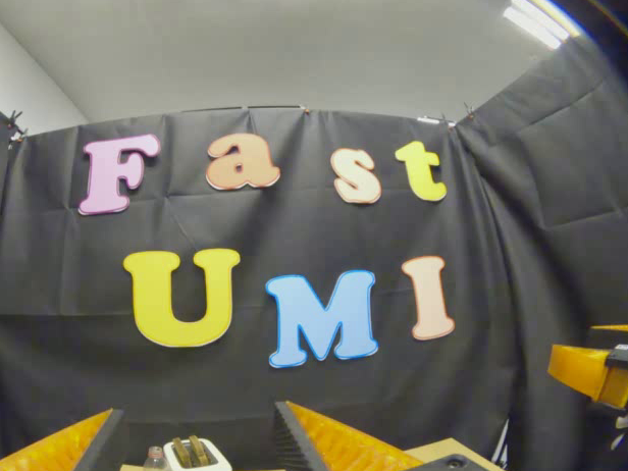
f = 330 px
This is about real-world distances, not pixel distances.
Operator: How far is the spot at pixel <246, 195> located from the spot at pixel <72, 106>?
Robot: 106.7 inches
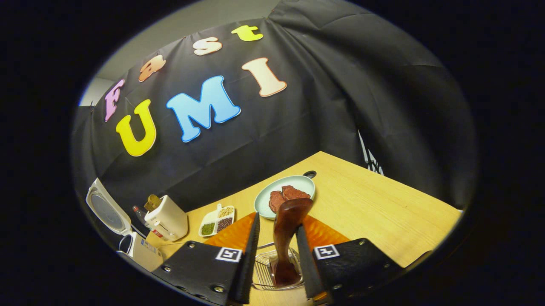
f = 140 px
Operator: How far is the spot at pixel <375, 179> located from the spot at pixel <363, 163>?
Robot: 17.8 inches
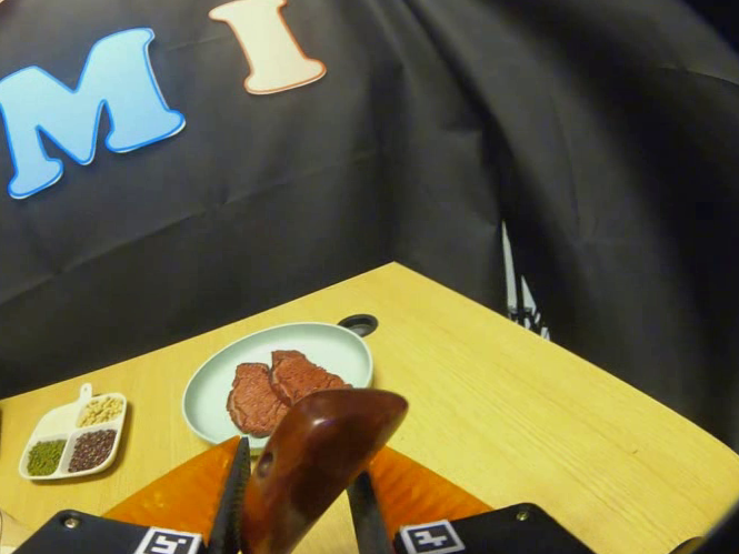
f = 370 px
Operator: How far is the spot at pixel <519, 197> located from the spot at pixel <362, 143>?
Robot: 12.0 inches
